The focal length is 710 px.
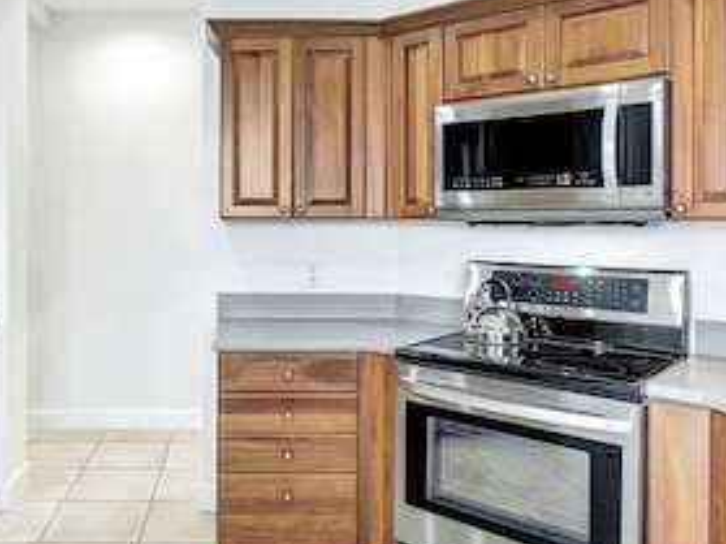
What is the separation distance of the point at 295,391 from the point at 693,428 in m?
1.32

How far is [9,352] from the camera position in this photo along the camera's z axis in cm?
330

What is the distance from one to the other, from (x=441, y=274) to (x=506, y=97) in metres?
0.92

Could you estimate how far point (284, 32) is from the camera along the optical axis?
3033 millimetres

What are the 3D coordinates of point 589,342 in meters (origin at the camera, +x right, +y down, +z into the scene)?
(0.83, 0.26, 2.97)

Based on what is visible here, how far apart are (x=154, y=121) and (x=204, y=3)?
1.44 metres

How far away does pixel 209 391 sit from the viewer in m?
3.42

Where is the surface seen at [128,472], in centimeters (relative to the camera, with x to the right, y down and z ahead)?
(-134, 114, 395)

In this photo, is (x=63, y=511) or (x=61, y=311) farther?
(x=61, y=311)

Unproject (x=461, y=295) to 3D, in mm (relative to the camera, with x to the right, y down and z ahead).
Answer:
(416, 96, 3373)

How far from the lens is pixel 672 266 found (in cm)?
293

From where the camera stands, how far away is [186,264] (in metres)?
4.66

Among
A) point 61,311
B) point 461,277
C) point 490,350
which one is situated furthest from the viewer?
point 61,311

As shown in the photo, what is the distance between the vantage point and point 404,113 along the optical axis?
3.09m

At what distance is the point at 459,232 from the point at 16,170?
221cm

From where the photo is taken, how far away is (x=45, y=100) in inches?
173

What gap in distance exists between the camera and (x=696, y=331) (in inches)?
114

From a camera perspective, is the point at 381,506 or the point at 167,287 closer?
the point at 381,506

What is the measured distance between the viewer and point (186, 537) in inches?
127

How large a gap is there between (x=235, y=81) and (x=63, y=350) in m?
2.52

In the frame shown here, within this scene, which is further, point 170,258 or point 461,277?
point 170,258

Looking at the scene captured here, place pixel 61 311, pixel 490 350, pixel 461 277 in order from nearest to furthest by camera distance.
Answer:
pixel 490 350 < pixel 461 277 < pixel 61 311

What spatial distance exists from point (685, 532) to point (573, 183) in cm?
115
